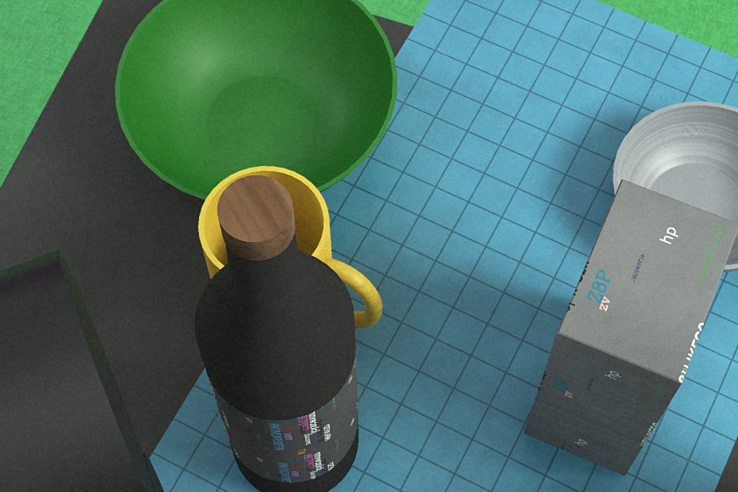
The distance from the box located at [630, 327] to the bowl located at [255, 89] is 35cm.
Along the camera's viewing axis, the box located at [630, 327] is 65cm out.
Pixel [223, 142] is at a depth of 88cm.
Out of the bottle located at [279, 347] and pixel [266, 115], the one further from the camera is pixel [266, 115].
